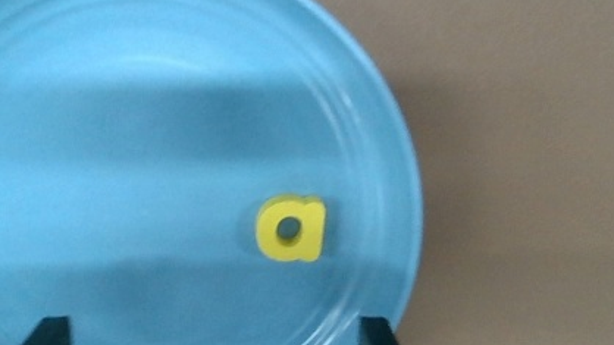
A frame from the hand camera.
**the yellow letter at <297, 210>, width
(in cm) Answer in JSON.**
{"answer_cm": 2.5}

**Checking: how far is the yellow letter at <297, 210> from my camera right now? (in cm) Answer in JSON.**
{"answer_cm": 20.8}

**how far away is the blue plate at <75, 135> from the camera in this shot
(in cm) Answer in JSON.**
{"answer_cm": 20.9}

